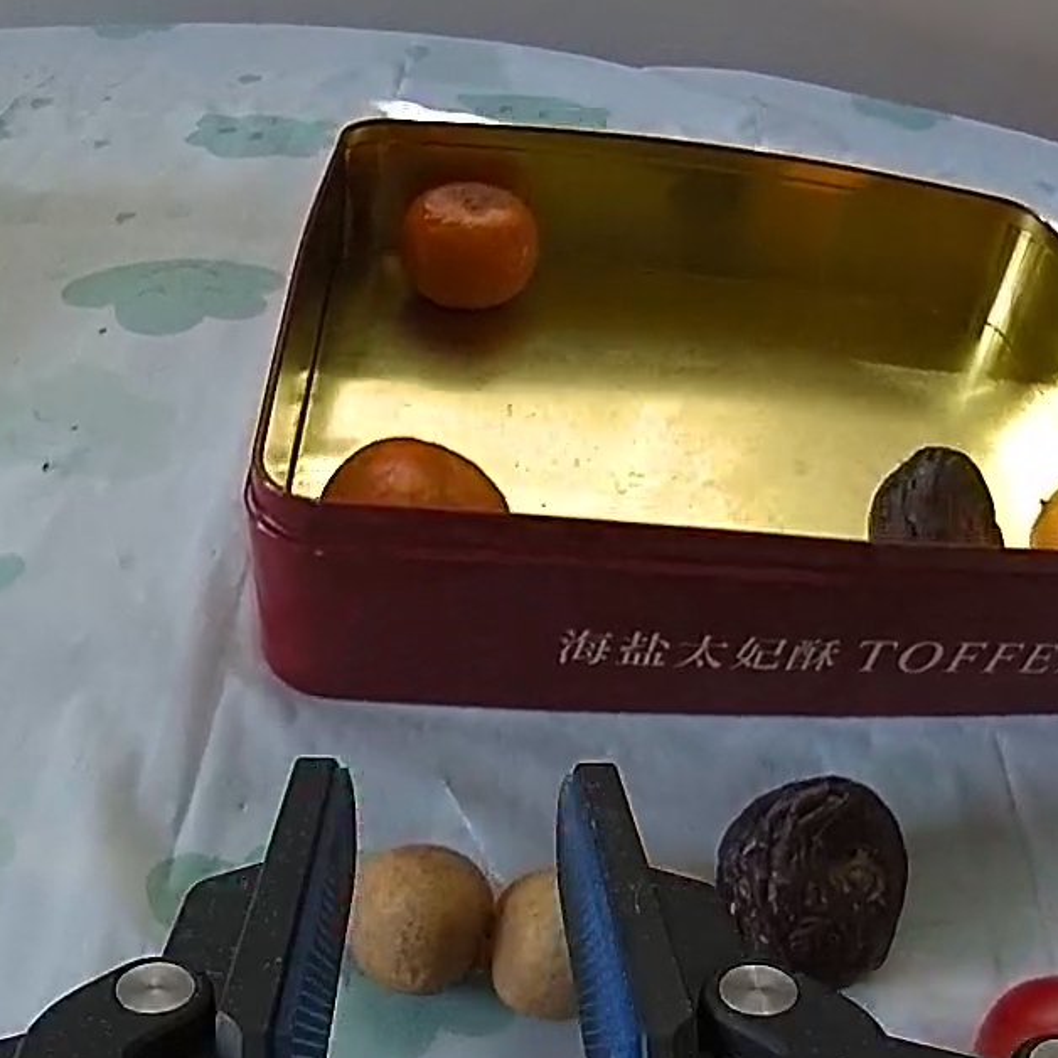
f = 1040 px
**If the arm swaps the places of the wrinkled dark fruit at (814, 851) and the orange at (467, 243), which way does the wrinkled dark fruit at (814, 851) travel in the image, left or right? Answer in JSON.**
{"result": "left"}

**A gripper sweeps horizontally across the image from the right edge to the left edge. Which does it pass first, the orange at (467, 243) or the wrinkled dark fruit at (814, 851)? Answer in JSON.**
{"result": "the wrinkled dark fruit"}

**A laser rangefinder at the camera fires one pulse that strikes both the orange at (467, 243) and the wrinkled dark fruit at (814, 851). Does the reflection off the orange at (467, 243) come back earlier? Answer in JSON.**
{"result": "no"}

**With a depth crop keeping only points farther than some threshold, which of the orange at (467, 243) or the wrinkled dark fruit at (814, 851) could be kept while the other is removed? Answer in JSON.**
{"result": "the orange"}

